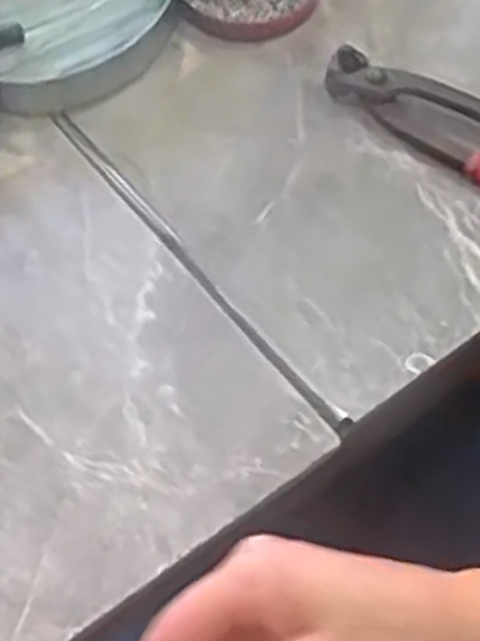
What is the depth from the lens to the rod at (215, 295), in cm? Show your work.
Edges: (53, 116), (348, 432)
Actual size across the line of sight ≈ 21.4 cm
Size in pixels = √((348 - 53)² + (432 - 116)²) = 432 px
Focal length ≈ 950 px
Depth = focal length × actual size / size in pixels = 950 × 21.4 / 432 = 47.1 cm
